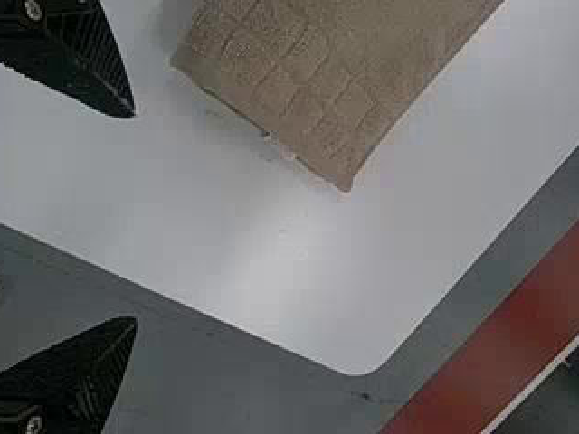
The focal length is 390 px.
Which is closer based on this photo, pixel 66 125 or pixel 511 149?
pixel 66 125

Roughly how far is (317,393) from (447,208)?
154.0 centimetres

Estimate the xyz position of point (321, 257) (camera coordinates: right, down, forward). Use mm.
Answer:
(28, 36, 353)

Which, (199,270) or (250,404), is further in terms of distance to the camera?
(250,404)

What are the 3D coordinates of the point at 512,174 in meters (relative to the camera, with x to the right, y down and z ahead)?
(0.224, -0.043, 0.389)

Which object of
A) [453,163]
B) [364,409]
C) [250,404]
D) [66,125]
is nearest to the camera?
[66,125]

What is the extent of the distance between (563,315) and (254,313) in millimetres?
2442

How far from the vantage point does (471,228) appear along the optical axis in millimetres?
402

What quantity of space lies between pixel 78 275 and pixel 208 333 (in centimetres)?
46.8

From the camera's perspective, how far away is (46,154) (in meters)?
0.24

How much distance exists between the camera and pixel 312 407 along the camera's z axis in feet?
5.70

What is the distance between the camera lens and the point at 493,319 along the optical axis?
1936mm

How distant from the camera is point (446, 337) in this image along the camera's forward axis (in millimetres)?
1862

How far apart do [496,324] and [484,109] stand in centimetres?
195.5

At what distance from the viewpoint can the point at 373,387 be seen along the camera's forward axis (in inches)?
72.27

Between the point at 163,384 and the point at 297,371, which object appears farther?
the point at 297,371

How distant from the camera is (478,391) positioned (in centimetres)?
219.8

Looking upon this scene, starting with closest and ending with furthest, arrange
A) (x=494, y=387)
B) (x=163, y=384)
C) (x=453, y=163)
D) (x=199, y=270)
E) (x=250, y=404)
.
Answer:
(x=199, y=270) < (x=453, y=163) < (x=163, y=384) < (x=250, y=404) < (x=494, y=387)

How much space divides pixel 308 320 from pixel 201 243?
0.455ft

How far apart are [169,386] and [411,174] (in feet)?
4.43

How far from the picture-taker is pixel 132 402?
1381mm

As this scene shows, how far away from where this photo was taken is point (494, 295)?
1860mm

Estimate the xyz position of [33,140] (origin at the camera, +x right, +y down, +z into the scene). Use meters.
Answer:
(-0.157, -0.047, 0.240)
